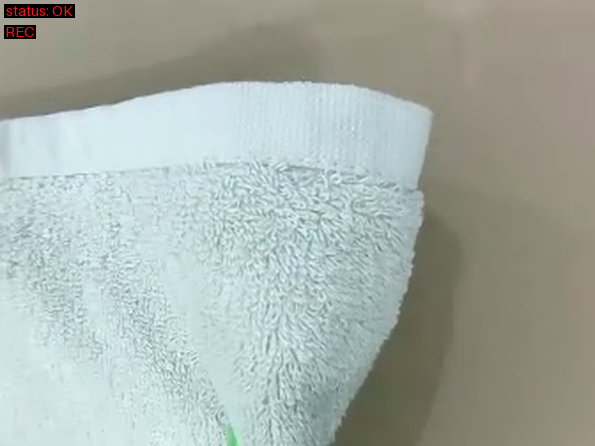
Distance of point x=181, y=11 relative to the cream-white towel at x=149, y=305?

9.8 cm

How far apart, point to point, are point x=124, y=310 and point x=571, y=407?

13.5 cm

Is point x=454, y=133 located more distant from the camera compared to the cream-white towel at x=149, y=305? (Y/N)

Y

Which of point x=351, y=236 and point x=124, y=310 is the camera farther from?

Point x=124, y=310

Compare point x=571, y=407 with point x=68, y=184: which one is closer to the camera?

Point x=68, y=184

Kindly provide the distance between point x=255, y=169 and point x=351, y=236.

2.4 cm

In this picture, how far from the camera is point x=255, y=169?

13.4 cm

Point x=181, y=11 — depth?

19.4 cm

